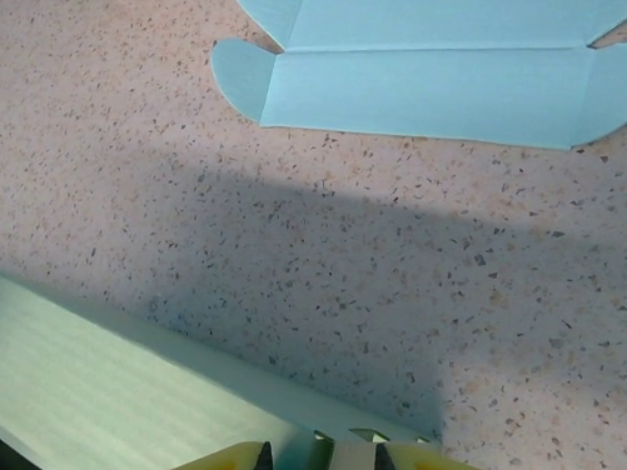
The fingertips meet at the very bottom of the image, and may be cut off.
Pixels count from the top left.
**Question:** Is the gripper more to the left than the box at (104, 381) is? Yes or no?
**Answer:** no

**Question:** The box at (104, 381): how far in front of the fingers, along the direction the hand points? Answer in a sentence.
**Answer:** The forward offset of the box at (104, 381) from the gripper's fingertips along the gripper's axis is 2.6 centimetres.

